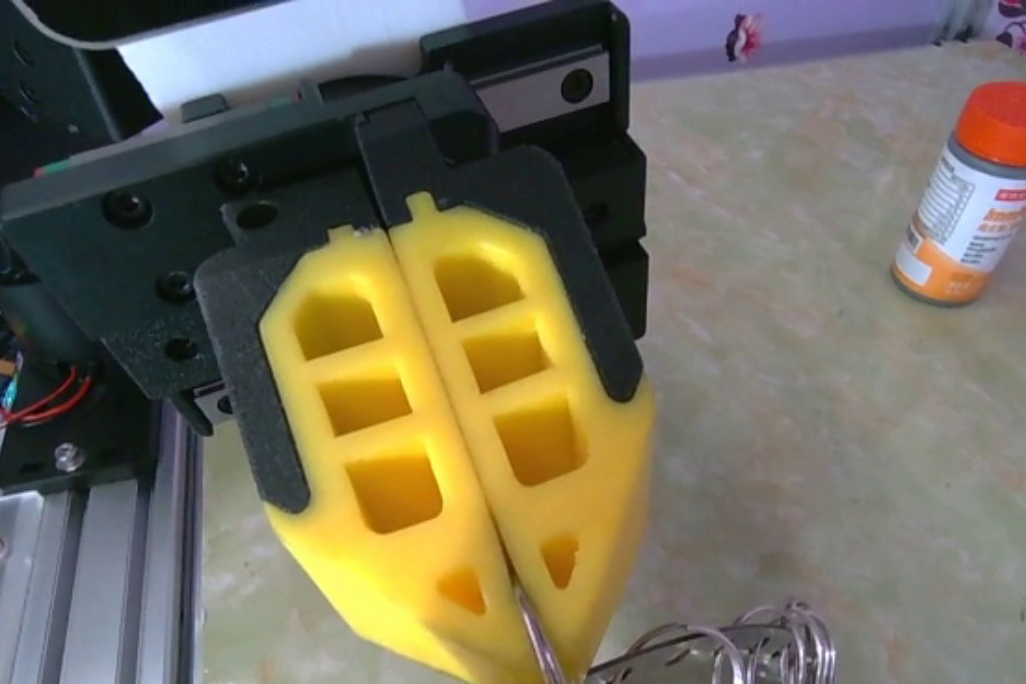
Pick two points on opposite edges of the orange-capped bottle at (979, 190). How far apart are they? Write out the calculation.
Physical size ~ 5.2 cm
Endpoints: (938, 167), (1025, 216)
Size in pixels = sqrt((1025 - 938)**2 + (216 - 167)**2) = 100 px
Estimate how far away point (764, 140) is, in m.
0.545
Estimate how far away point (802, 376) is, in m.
0.386
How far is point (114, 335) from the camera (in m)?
0.119
